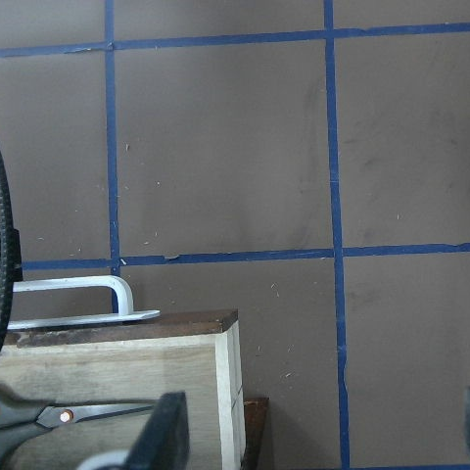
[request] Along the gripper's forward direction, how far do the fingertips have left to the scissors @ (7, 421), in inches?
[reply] 7.4 in
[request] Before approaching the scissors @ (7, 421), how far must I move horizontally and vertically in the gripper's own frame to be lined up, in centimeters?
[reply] 23.9 cm left; 11.1 cm down
